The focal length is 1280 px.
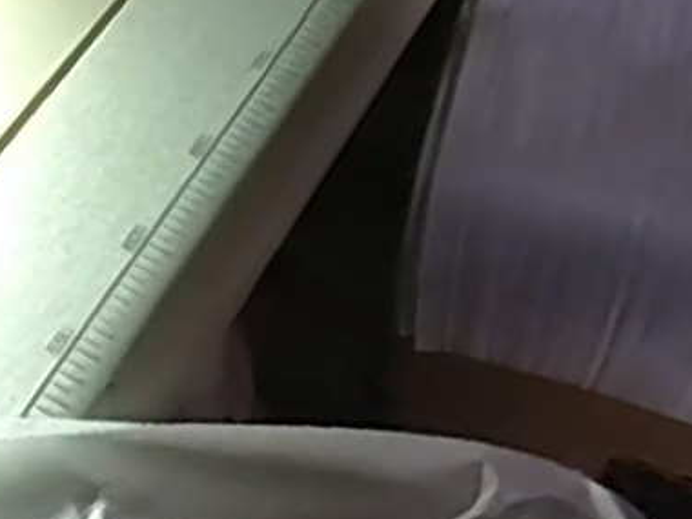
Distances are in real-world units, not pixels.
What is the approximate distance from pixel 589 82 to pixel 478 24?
0.266ft

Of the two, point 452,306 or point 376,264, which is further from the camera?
point 376,264

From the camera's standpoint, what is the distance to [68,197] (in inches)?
19.26

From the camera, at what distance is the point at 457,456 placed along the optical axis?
469mm

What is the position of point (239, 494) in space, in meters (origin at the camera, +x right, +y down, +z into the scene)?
(-0.037, 0.081, 0.444)

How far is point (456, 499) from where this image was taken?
47.0 cm

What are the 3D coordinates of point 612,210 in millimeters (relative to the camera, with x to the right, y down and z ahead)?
(154, -29, 758)

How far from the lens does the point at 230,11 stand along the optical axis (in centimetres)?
55.1

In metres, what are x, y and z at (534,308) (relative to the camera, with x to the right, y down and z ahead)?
(0.122, 0.032, 0.849)

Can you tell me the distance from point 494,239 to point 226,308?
17.8cm

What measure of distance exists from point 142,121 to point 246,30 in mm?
65

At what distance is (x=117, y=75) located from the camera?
0.52 metres

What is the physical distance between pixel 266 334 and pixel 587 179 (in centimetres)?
43.1

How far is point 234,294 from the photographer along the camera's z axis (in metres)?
0.74

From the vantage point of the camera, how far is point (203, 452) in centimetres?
44.0

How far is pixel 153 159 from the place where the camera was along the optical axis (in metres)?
0.51

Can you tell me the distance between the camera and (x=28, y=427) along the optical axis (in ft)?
1.39

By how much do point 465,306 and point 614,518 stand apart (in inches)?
15.52

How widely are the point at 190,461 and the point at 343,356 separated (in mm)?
685
